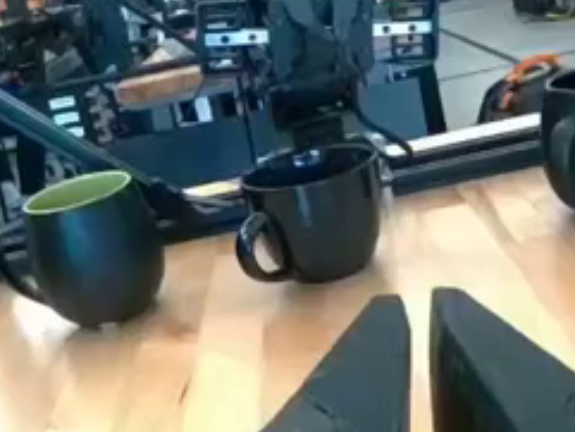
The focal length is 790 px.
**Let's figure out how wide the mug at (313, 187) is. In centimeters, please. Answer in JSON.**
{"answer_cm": 9.7}

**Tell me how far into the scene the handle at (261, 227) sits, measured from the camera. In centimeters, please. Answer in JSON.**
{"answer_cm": 61.1}

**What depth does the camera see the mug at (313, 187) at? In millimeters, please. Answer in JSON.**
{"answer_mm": 581}

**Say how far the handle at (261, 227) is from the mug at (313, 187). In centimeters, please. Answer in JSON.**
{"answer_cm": 5.9}

